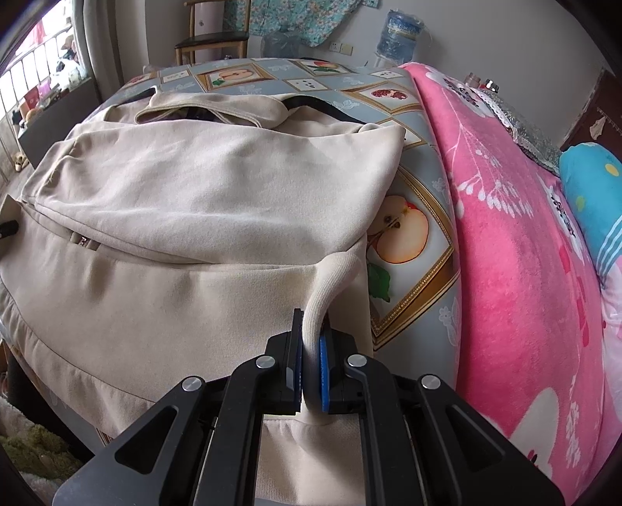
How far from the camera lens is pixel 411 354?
13.9cm

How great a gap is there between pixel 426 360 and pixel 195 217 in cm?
18.2

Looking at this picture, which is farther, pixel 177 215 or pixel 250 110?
pixel 250 110

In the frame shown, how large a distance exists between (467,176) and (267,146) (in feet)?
0.818

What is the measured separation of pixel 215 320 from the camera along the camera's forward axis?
127 millimetres

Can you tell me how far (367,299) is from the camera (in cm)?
14.2

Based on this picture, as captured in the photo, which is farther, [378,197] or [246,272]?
[378,197]

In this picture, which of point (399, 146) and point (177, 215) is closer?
point (177, 215)

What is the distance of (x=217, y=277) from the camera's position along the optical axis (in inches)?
5.31

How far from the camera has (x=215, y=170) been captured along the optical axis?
0.183 metres

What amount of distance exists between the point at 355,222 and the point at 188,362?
0.141 m

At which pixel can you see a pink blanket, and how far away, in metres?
[505,233], 0.194 metres

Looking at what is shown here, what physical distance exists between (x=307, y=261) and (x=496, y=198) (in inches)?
10.09

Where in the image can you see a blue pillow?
[591, 182]

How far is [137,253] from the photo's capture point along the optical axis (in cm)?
13.6

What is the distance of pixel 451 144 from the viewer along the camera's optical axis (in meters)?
0.286

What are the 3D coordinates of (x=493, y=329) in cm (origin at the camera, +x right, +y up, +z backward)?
(16.2, -6.4, -15.7)

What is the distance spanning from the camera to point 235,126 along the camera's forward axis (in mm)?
214

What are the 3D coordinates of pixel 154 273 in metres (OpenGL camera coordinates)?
(-0.102, -0.011, -0.135)
